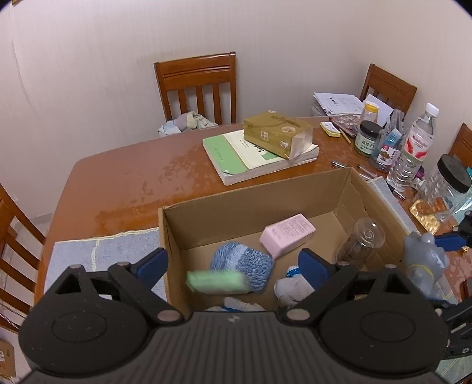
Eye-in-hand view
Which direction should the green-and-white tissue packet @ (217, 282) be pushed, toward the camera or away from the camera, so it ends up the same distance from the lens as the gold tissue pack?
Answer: away from the camera
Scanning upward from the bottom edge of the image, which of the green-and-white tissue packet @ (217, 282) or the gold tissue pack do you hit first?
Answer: the green-and-white tissue packet
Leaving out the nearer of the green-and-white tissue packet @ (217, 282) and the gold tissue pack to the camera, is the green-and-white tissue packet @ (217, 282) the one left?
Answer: no
